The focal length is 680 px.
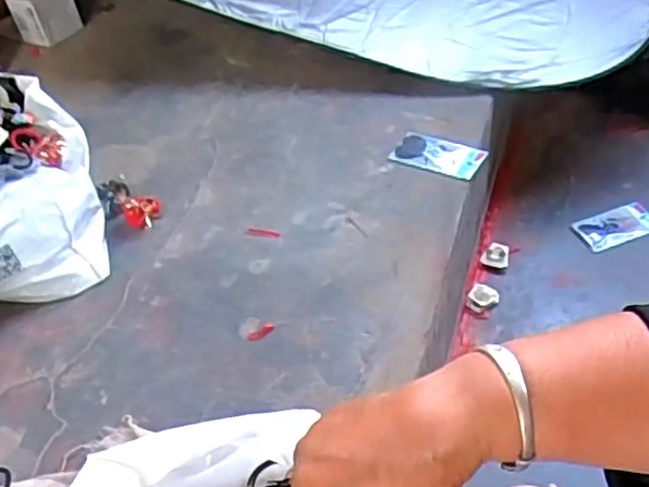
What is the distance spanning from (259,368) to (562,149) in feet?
2.75

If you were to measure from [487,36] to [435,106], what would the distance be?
0.20 meters

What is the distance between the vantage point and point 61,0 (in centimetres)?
157.7

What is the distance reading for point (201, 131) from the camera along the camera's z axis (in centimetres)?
121.2

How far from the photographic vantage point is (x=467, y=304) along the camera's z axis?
105.0 centimetres

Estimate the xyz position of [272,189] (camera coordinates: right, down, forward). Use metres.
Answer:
(-0.079, -0.083, 1.055)

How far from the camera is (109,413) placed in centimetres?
77.3

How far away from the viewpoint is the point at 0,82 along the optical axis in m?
1.05

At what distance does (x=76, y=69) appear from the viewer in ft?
4.77

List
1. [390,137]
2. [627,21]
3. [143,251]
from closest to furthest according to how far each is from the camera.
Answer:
[143,251]
[390,137]
[627,21]

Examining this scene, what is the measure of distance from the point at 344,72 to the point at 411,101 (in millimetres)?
176

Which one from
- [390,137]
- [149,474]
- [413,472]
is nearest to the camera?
[413,472]

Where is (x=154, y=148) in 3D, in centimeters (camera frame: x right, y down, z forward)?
(-29.0, -16.1, 119.0)

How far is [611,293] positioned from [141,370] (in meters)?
0.73

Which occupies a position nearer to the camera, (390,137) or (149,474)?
(149,474)

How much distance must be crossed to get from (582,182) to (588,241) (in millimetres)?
151

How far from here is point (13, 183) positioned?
0.90 m

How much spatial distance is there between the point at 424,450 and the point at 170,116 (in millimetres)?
1085

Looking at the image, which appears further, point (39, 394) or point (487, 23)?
point (487, 23)

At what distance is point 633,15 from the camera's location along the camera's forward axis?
1234 millimetres

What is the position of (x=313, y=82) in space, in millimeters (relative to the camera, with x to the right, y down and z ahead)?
(-21, -309, 1322)

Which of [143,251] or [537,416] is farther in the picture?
[143,251]

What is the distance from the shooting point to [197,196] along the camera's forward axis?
1050 millimetres
